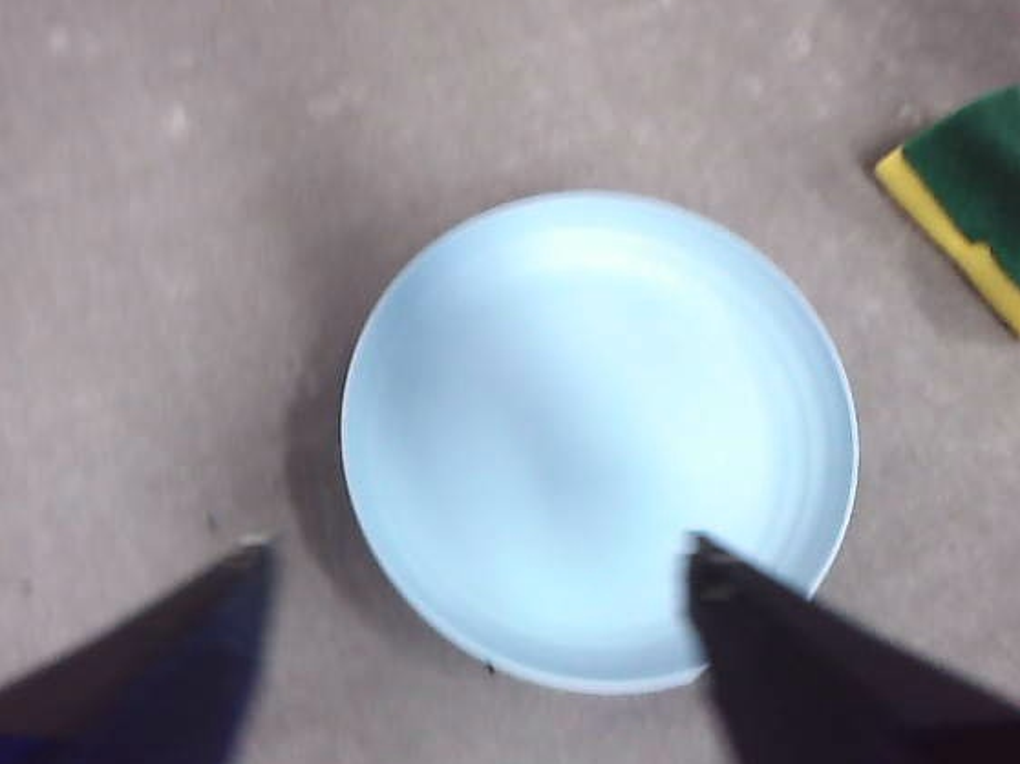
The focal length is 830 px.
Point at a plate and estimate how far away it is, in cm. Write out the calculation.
Pixel: (589, 379)
Edge pixels: (393, 584), (796, 289)
Size in the image = √((796 − 393)² + (584 − 289)²) = 499 px
Actual size ≈ 20.4 cm
Depth = focal length × actual size ÷ size in the image = 830 × 20.4 ÷ 499 = 33.9 cm
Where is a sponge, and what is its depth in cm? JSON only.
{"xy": [971, 178], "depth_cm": 36.8}
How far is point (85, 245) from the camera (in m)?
0.382
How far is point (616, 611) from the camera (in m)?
0.320
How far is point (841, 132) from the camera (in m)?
0.408
